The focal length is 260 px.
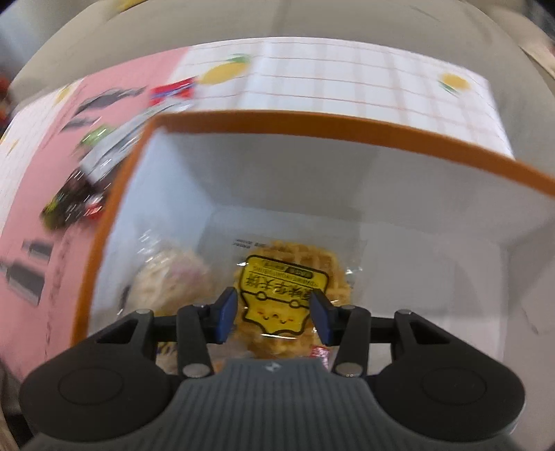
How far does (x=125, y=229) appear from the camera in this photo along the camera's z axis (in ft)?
0.400

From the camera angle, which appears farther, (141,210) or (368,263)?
(368,263)

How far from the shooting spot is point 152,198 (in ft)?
0.468

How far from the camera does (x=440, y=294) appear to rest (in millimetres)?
184

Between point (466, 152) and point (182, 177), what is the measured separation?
0.179m

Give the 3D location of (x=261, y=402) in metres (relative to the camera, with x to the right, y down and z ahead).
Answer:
(-0.003, 0.033, 0.043)

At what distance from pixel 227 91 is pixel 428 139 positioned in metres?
0.264

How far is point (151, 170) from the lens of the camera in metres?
0.137

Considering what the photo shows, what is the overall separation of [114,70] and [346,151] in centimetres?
52.3

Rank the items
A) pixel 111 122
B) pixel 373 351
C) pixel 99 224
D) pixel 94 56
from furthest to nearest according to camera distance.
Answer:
pixel 94 56 > pixel 111 122 > pixel 373 351 > pixel 99 224

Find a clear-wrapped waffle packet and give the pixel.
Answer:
(288,277)

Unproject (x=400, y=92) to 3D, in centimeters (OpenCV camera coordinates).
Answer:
(16.0, -18.0, 26.6)

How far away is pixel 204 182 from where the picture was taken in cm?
19.1

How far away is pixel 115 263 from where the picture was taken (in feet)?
0.377

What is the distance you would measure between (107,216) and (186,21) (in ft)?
1.816

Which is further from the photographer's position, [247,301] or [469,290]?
[469,290]

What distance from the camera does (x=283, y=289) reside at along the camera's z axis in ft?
0.447

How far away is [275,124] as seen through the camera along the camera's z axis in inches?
4.69

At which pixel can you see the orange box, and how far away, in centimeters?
(114,222), 11.2 centimeters
